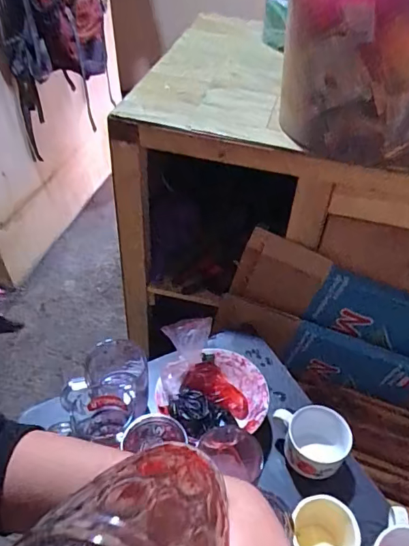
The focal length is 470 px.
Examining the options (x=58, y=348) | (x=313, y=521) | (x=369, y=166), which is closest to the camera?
(x=313, y=521)

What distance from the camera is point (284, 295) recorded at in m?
0.789

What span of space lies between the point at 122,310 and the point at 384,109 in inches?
53.59

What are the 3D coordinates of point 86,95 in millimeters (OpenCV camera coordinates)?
(-458, -685, 1898)

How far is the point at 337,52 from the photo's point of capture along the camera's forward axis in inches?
22.66

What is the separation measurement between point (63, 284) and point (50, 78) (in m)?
0.750

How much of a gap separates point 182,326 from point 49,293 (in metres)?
1.318

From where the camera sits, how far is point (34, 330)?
5.756ft

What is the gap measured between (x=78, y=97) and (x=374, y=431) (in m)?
1.657

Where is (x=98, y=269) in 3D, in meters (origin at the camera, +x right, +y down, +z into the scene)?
(-0.429, -0.008, 1.927)

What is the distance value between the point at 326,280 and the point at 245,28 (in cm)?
62.8

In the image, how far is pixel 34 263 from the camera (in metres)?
1.862

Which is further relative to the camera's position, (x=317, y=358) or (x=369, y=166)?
(x=317, y=358)

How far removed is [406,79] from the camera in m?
0.577

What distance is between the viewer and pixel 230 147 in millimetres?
701

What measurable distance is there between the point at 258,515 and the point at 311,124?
0.522m

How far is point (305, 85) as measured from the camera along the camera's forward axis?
2.071 ft

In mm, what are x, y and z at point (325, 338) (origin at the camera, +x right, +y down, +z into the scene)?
(216, 117, 819)

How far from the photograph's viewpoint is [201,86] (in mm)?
811

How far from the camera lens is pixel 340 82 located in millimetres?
583

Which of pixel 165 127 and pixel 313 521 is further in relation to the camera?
pixel 165 127

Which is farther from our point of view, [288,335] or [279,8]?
[279,8]

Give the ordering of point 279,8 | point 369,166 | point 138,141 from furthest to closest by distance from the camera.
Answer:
point 279,8
point 138,141
point 369,166
